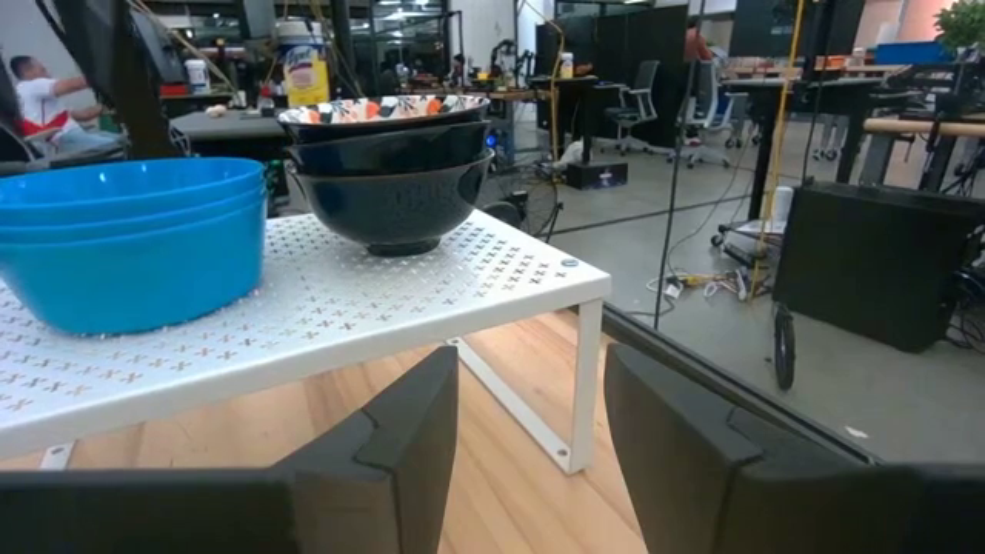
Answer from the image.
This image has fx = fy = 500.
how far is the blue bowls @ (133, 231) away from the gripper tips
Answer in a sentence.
The straight-line distance between the gripper tips and the blue bowls @ (133, 231) is 0.189 metres.
